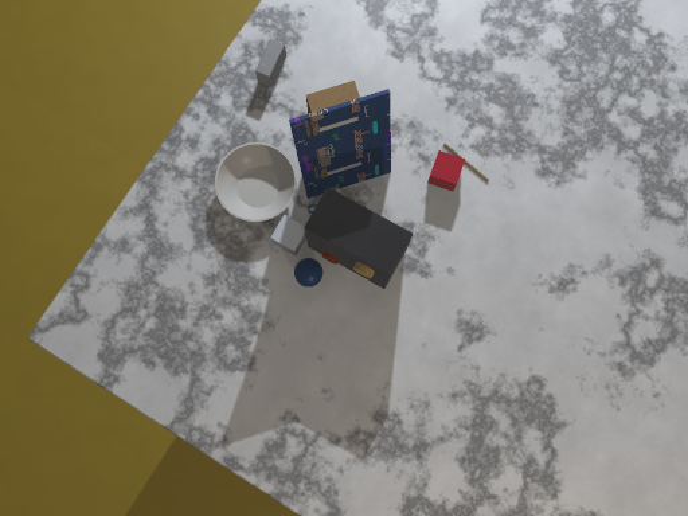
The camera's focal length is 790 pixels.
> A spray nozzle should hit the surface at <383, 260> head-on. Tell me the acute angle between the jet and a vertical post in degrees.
0
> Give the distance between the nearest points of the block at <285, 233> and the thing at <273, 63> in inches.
7.9
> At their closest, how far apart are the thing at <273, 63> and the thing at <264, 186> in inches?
3.7
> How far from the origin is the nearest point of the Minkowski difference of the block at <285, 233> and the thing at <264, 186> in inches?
0.2
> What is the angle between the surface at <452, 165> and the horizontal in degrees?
0
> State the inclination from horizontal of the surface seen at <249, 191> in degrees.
0
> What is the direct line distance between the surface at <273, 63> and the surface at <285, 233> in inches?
9.6
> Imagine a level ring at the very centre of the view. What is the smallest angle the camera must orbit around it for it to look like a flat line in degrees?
80
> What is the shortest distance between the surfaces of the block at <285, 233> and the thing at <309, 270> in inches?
0.5
